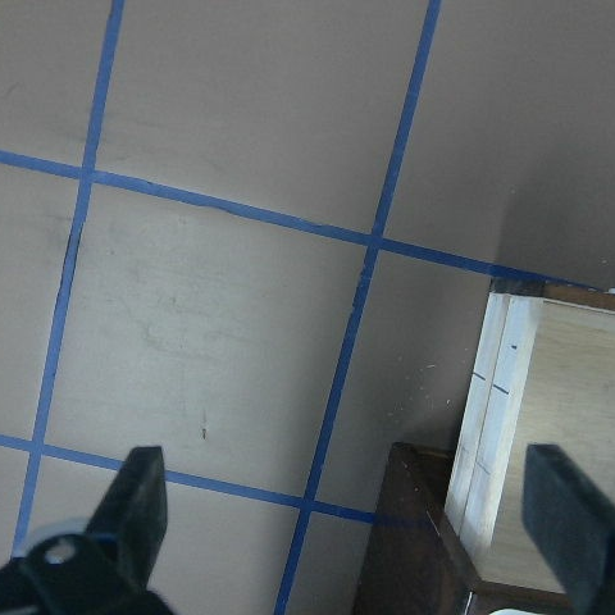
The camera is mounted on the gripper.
1. Am I, at my fingertips, closer than 48 cm to the drawer seen at (598, 423)?
(a) No
(b) Yes
(b)
